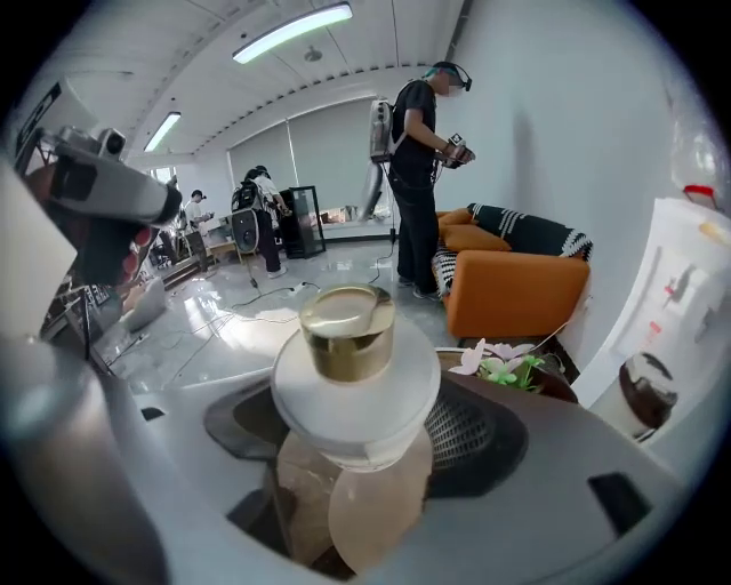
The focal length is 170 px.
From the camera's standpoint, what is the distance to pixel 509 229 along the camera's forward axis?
3.258ft

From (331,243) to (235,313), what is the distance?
222.8 cm

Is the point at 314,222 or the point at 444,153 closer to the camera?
the point at 444,153

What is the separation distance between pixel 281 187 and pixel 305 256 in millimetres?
1771

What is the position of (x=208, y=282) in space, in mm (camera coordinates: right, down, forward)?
(-2525, -42, 2224)

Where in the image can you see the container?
[354,367]

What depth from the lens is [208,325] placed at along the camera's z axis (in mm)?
1238

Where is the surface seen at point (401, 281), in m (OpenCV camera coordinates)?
(0.351, -0.036, 1.586)

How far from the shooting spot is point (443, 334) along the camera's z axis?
958 mm

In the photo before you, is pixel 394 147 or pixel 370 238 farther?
pixel 370 238

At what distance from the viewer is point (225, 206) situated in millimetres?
3236

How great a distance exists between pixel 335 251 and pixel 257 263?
140.9cm

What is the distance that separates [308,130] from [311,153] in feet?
1.484

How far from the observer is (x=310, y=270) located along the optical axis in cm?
212.8

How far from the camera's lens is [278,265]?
6.697 feet

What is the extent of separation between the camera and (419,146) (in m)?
0.812

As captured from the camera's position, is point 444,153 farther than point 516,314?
Yes

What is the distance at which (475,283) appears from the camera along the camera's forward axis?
23.20 inches
